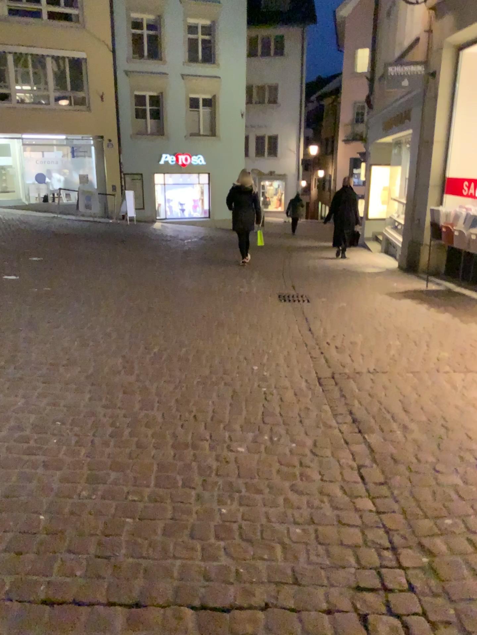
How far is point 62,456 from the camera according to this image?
8.00 feet

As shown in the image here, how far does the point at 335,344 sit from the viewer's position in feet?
14.0

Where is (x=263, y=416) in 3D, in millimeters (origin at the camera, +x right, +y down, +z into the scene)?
(147, 603, 2967)

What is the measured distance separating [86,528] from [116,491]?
0.83 ft

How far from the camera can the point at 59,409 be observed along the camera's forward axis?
2920mm

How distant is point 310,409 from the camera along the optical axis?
3.09m

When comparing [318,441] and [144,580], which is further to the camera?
[318,441]

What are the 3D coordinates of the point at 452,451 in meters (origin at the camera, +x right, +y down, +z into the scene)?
(1.07, 0.71, 2.61)

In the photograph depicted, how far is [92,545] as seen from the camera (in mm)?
1870

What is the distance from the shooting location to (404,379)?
3527 mm

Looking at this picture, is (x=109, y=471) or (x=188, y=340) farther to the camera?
(x=188, y=340)

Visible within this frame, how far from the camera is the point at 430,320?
16.3 ft

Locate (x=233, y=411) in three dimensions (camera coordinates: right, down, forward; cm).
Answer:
(-2, 58, 301)

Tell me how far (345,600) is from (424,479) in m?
0.90

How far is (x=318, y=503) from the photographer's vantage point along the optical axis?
2201 millimetres

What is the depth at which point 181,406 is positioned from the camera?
3.03m

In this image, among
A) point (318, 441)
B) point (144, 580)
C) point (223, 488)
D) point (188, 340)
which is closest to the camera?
point (144, 580)

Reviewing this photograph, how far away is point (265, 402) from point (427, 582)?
4.92ft

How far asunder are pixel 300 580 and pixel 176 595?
16.4 inches

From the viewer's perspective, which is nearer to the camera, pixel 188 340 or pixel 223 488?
pixel 223 488

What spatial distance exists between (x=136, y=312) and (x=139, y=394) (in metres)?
1.90

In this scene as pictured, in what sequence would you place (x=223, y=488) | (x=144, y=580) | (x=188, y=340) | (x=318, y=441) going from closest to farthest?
(x=144, y=580)
(x=223, y=488)
(x=318, y=441)
(x=188, y=340)

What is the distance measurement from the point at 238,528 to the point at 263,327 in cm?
280
